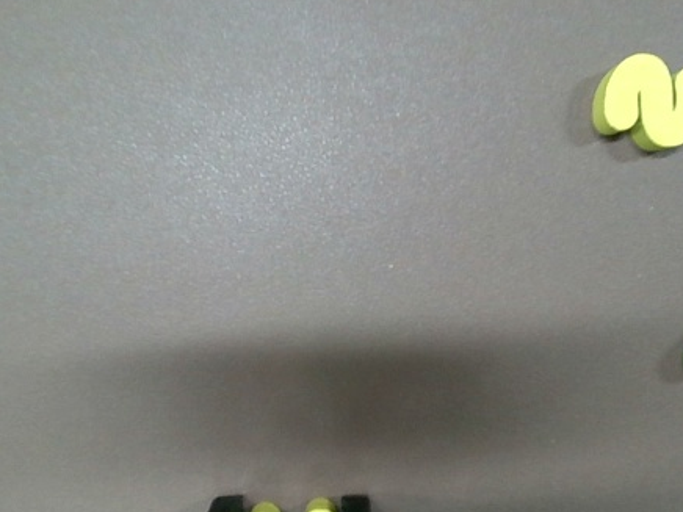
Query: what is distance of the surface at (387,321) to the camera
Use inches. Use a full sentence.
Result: The photo places the surface at (387,321) at a depth of 6.0 inches.
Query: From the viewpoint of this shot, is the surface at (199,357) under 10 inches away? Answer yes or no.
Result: Yes
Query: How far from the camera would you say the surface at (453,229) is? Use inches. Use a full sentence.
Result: The estimated depth of the surface at (453,229) from the camera is 6.0 inches.
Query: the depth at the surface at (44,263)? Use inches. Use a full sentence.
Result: The depth of the surface at (44,263) is 5.9 inches.
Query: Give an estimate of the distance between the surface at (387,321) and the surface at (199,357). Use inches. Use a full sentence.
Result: Measured point to point, the surface at (387,321) and the surface at (199,357) are 1.9 inches apart.
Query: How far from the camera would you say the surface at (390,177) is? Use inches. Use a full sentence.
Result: By my estimate, the surface at (390,177) is 6.0 inches from the camera.
